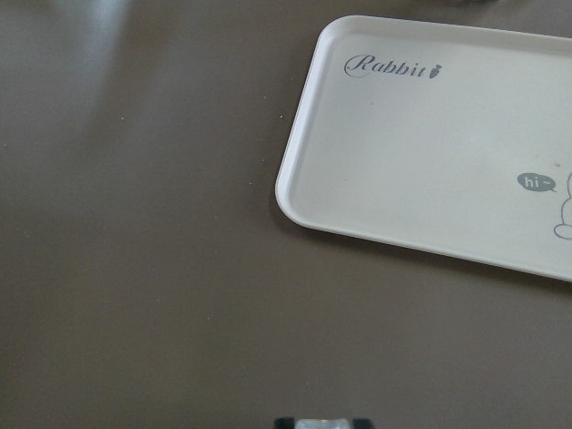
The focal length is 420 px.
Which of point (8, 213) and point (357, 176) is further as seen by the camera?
point (8, 213)

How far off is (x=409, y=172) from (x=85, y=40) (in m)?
0.367

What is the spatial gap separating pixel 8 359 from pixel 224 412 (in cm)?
17.9

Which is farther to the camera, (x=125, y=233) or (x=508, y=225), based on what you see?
(x=125, y=233)

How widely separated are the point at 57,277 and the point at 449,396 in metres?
0.318

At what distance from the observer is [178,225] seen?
0.358m

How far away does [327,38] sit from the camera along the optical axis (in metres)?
0.406

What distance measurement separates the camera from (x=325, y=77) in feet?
1.301

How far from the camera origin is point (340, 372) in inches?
11.86

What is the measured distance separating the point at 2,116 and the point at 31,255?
16.3 centimetres

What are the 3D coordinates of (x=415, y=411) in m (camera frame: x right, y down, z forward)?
(0.088, 0.134, 0.287)

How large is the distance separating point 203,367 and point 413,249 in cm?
18.2

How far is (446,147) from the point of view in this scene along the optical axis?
35.6 centimetres

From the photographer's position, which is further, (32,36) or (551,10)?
(32,36)

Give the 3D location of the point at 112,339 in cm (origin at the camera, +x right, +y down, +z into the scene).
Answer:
(-13.5, 9.7, 32.8)

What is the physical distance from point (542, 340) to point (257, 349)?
20.2 centimetres

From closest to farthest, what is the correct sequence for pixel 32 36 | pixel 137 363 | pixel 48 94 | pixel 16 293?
1. pixel 137 363
2. pixel 16 293
3. pixel 48 94
4. pixel 32 36

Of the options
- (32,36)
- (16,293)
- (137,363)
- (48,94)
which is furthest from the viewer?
(32,36)

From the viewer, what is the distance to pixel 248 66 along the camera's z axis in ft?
1.358

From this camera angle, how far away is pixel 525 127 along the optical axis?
35.5 cm

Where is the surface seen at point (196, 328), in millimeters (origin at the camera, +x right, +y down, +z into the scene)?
(-69, 88, 324)

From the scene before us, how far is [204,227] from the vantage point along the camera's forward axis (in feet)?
1.165

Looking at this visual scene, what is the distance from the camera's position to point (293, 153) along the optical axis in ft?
1.196
